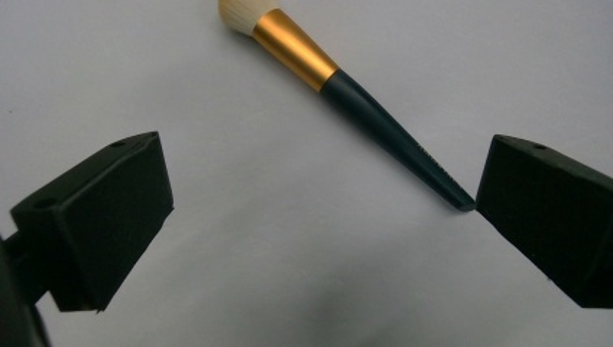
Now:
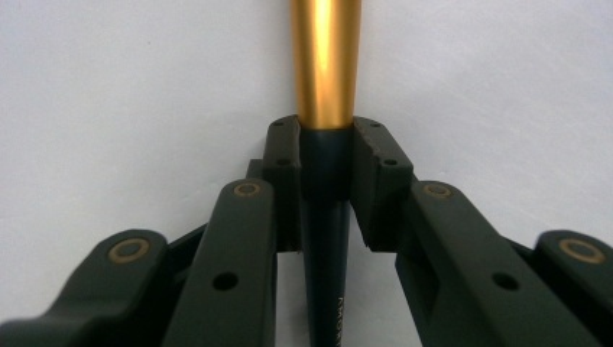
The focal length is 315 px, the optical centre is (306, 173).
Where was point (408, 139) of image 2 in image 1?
[381, 79]
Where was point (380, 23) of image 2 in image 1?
[357, 17]
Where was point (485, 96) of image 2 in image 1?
[425, 53]
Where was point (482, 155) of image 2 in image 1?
[430, 87]
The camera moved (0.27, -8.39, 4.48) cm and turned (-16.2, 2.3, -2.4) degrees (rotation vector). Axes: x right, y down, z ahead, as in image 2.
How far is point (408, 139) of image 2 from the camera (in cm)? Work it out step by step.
In image 1: (381, 79)
Lens distortion: small
With the camera's turn undone = (381, 79) rotated by (16.2, -2.3, 2.4) degrees = (383, -25)
Parallax in y = -25 - 139 = -164 px
Pixels from centre = -25 - 173 = -198 px
Depth = (focal length × move down - pixels from centre × move ahead) / parallax = (315 × (-8.39) - (-198) × 4.48) / (-164) = (-2642.85 - (-887.04)) / (-164) = -1755.81 / (-164) = 10.7 cm
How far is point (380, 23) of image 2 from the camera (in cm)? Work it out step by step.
In image 1: (357, 17)
Lens distortion: small
With the camera's turn undone = (357, 17) rotated by (16.2, -2.3, 2.4) degrees = (363, -112)
Parallax in y = -112 - 23 = -135 px
Pixels from centre = -112 - 173 = -285 px
Depth = (focal length × move down - pixels from centre × move ahead) / parallax = (315 × (-8.39) - (-285) × 4.48) / (-135) = (-2642.85 - (-1276.8)) / (-135) = -1366.05 / (-135) = 10.1 cm
